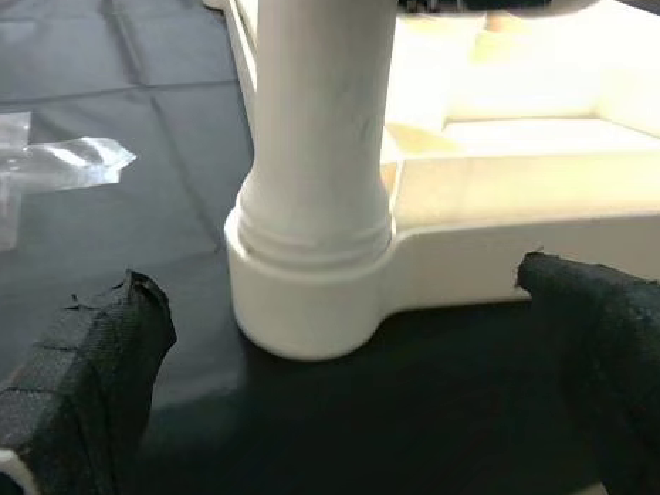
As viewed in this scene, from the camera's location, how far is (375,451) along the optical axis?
0.200 m

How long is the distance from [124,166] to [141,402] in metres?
0.231

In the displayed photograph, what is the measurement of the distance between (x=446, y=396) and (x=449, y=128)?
20.2 centimetres

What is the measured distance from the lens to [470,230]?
0.185 meters

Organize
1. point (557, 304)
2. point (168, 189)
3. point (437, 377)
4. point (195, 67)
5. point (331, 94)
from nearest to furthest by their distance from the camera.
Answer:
point (557, 304), point (331, 94), point (437, 377), point (168, 189), point (195, 67)

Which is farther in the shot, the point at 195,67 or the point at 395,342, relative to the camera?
the point at 195,67

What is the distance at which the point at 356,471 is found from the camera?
0.199 metres

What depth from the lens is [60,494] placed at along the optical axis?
0.064m

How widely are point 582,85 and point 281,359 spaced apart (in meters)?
0.298

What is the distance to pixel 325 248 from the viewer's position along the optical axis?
17.3cm

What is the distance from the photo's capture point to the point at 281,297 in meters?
0.182

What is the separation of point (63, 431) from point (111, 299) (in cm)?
2.5

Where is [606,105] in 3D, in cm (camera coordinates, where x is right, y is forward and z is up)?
(18.2, 38.1, 9.4)

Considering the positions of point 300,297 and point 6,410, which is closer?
point 6,410

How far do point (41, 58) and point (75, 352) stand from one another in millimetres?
423

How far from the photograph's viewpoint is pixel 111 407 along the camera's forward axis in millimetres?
76

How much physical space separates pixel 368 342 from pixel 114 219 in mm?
131

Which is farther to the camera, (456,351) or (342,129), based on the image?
(456,351)

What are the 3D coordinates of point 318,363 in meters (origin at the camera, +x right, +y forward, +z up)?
(-0.004, 0.198, -0.040)

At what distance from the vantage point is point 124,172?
0.948 feet

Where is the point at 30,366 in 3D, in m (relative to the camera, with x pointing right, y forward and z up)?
(-0.037, 0.070, -0.015)

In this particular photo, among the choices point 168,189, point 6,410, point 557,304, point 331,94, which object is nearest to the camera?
point 6,410

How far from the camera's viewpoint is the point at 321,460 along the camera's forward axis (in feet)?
0.640
